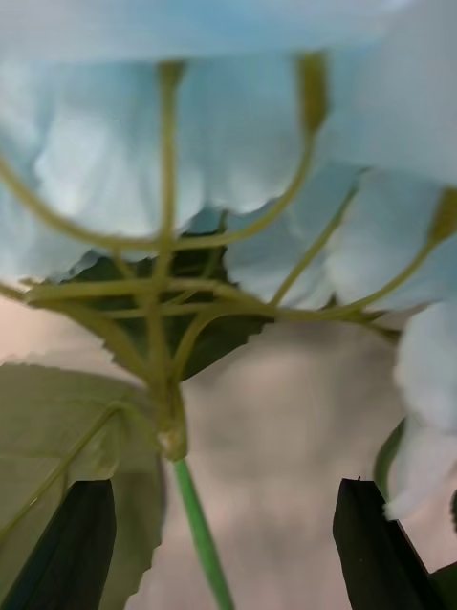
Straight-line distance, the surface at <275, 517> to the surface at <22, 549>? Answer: 8.1 cm
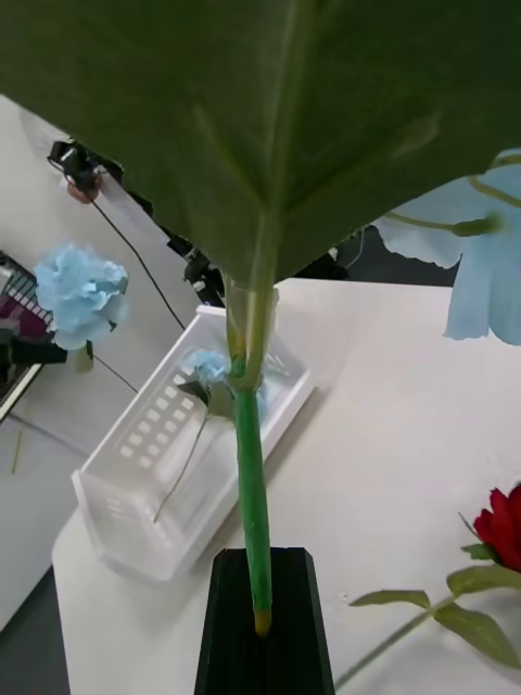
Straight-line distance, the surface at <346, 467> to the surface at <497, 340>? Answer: 21.3 cm
